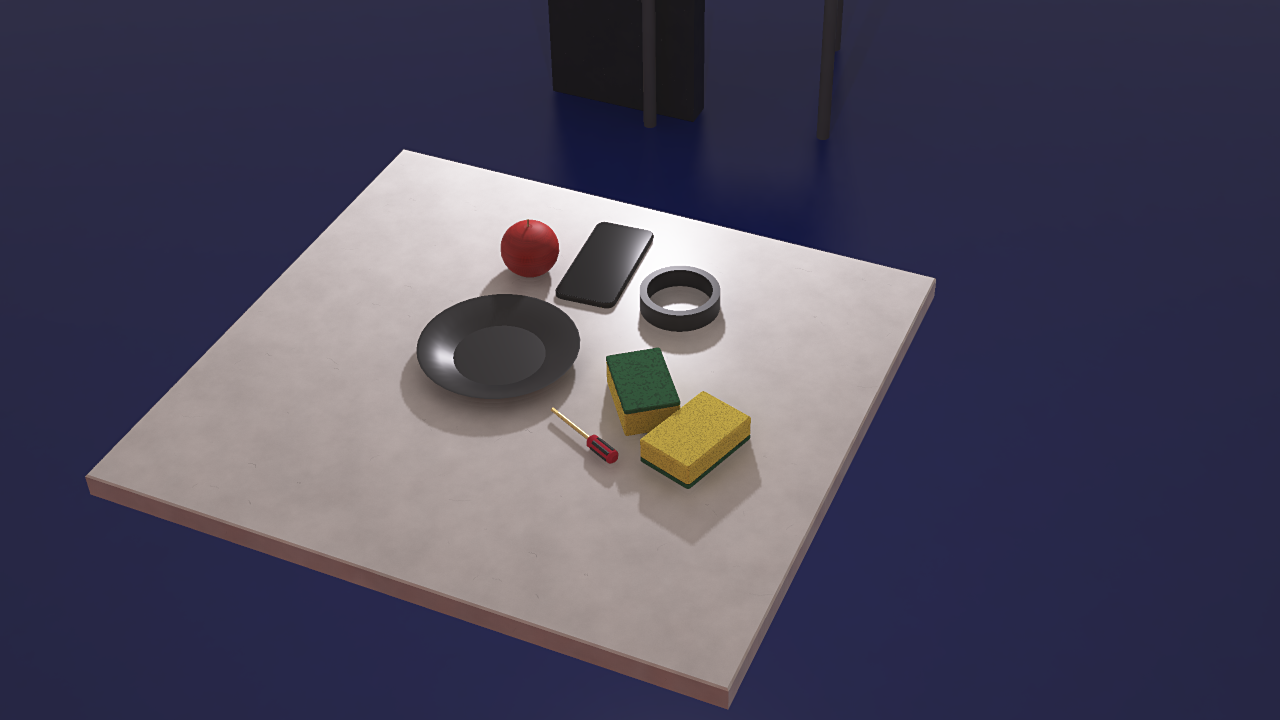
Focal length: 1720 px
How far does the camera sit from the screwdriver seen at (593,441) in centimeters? Depth: 180 centimeters.
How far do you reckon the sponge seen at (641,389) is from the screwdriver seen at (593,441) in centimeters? Around 8 centimeters, point to point.
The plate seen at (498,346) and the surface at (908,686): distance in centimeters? Somewhere around 100 centimeters.
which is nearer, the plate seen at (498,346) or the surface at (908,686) Should be the plate seen at (498,346).
